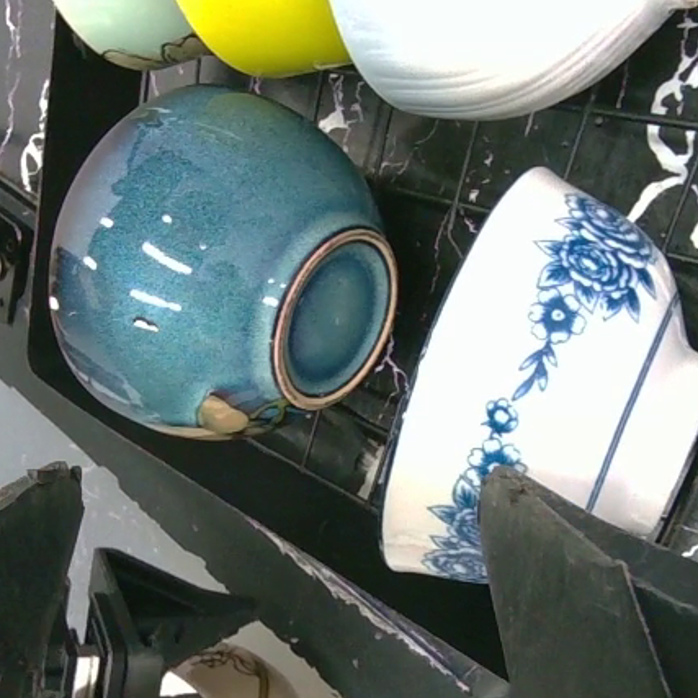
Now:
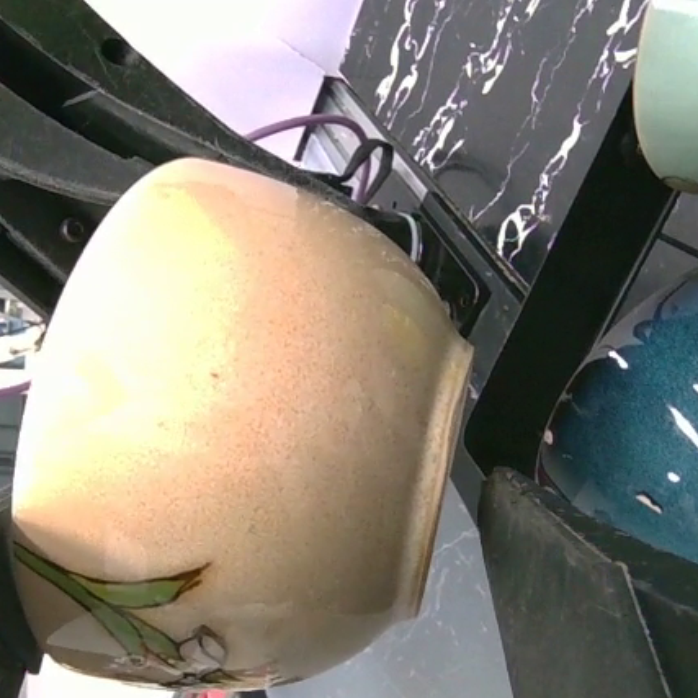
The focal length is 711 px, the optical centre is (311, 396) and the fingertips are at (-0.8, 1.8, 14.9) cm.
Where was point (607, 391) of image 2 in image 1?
[98, 245]
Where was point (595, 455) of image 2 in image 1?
[91, 301]
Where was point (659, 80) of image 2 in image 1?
out of view
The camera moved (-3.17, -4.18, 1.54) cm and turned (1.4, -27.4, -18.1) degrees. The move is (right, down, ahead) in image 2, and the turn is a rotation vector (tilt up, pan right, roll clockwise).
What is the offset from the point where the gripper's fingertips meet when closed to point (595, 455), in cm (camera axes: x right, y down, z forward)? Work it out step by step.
Same point in image 1: (91, 301)
Lens distortion: small
Without the rotation = (91, 301) rotated by (-1.4, 27.4, 18.1) degrees = (470, 312)
Parallax in y = 312 - 455 = -143 px
Pixels from centre = 312 - 396 = -84 px
Depth = (focal length · move down - pixels from centre · move ahead) / parallax = (711 · (-4.18) - (-84) · 1.54) / (-143) = (-2971.98 - (-129.36)) / (-143) = -2842.62 / (-143) = 19.9 cm
Right of the camera = (x - centre x) · depth / focal length = (595 - 311) · 19.9 / 711 = 7.9 cm
Down from the camera = (y - centre y) · depth / focal length = (455 - 396) · 19.9 / 711 = 1.7 cm
Offset = (right, down, depth) - fingertips = (7.9, 1.7, 19.9) - (-0.8, 1.8, 14.9) = (8.7, -0.1, 5.0) cm
Between the fingers? no
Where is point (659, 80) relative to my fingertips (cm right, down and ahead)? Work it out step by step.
Same point in image 1: out of view, so can't triangulate
Depth by eye ≈ 21.0 cm
Right of the camera = (x - centre x) · depth / focal length = (659 - 311) · 21.0 / 711 = 10.3 cm
Down from the camera = (y - centre y) · depth / focal length = (80 - 396) · 21.0 / 711 = -9.3 cm
Offset = (right, down, depth) - fingertips = (10.3, -9.3, 21.0) - (-0.8, 1.8, 14.9) = (11.1, -11.1, 6.1) cm
Between the fingers? no
